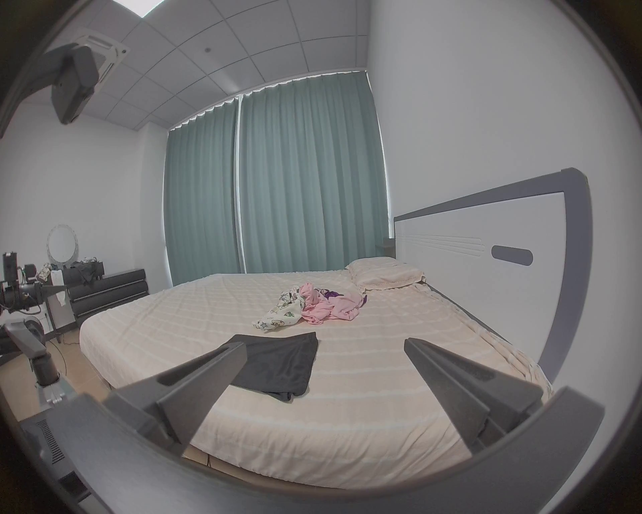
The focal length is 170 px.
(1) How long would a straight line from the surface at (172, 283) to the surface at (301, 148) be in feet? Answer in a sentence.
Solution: A straight line from the surface at (172, 283) to the surface at (301, 148) would be 9.5ft long.
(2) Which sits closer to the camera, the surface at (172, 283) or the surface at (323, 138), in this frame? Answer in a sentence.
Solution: Of the surface at (172, 283) and the surface at (323, 138), the shallower in depth is the surface at (323, 138).
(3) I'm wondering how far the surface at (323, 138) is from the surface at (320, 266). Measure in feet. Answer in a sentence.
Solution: The vector from the surface at (320, 266) to the surface at (323, 138) has a length of 5.0ft.
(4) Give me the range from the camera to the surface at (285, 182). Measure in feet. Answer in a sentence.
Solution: The surface at (285, 182) is at a depth of 6.3ft.
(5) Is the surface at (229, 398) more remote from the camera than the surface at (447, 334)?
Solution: no
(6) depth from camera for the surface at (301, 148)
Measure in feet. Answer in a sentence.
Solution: From the viewpoint of this photo, the surface at (301, 148) is 6.0ft away.
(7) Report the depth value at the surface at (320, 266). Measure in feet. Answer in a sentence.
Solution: The surface at (320, 266) has a depth from the camera of 6.6ft.
